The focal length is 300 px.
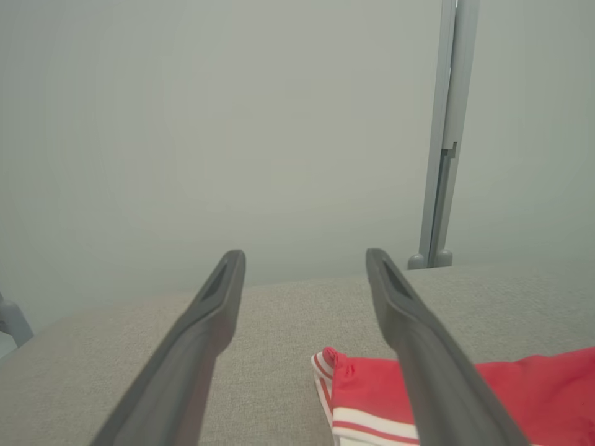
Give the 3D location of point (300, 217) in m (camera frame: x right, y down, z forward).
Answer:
(0.007, -0.014, 0.679)

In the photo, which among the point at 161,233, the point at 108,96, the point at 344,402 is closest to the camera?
the point at 344,402

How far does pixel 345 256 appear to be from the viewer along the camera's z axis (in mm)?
720

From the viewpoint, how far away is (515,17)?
57.8 cm

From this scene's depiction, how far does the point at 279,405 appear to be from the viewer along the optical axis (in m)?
0.238

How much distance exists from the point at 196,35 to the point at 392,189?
486mm

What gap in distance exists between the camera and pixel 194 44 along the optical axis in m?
0.558

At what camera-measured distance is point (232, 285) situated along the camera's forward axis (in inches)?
3.41

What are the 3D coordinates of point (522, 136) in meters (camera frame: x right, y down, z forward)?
(0.507, -0.196, 0.655)

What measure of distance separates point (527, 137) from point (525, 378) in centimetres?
64.1

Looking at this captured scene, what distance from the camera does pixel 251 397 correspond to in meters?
0.247

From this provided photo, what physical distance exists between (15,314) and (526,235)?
1242mm

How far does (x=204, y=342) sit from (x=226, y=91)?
598mm

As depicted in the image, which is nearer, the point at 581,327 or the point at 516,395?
the point at 516,395

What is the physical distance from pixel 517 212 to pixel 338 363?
723mm

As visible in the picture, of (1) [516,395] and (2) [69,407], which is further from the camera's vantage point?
(2) [69,407]

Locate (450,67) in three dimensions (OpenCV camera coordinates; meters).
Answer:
(0.314, -0.318, 0.609)

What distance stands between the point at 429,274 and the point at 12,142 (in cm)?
77.0

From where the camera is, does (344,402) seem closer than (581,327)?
Yes

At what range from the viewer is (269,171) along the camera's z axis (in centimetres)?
64.2

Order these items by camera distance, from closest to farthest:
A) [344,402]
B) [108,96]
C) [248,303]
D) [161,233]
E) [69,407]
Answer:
[344,402]
[69,407]
[248,303]
[108,96]
[161,233]

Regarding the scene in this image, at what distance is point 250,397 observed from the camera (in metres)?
0.248

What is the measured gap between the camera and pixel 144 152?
0.608 m
